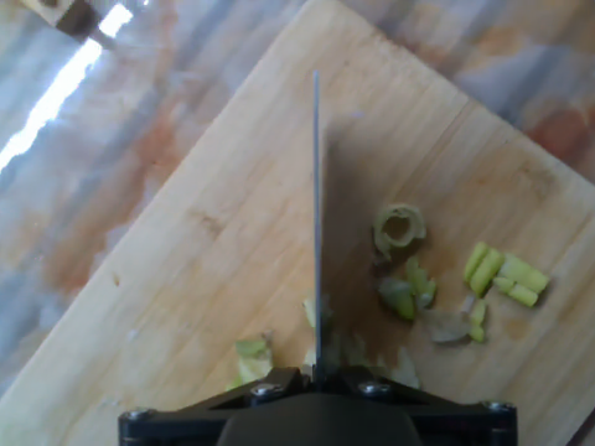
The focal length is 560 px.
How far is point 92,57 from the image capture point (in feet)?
1.027

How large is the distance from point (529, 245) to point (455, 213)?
0.128 ft

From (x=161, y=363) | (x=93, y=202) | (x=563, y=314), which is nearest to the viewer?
(x=563, y=314)

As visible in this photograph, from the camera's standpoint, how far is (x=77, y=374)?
0.295 m

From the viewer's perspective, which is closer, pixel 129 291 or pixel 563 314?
pixel 563 314

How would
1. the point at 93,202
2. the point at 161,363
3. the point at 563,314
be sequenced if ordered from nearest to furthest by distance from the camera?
the point at 563,314 → the point at 161,363 → the point at 93,202

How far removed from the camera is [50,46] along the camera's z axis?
316 mm

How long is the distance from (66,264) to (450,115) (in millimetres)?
219

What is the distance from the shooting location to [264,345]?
28.3 cm

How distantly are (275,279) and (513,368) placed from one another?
0.125 metres

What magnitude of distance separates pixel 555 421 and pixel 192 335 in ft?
0.603

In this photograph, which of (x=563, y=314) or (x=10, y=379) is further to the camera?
(x=10, y=379)

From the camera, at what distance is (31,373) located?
0.977ft

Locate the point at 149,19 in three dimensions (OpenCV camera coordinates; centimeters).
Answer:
(-8.0, -11.1, 31.0)

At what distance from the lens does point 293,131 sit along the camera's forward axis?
0.926 ft

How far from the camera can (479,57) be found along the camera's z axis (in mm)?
289

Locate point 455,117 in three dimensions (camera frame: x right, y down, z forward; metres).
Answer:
(0.078, -0.053, 0.273)

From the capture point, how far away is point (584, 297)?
0.872 feet

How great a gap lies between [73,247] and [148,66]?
0.349ft

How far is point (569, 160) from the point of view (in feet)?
0.928

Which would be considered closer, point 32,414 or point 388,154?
point 388,154

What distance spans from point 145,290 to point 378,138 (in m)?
0.141

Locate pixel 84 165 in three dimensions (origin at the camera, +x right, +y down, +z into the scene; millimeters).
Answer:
(-115, -31, 313)
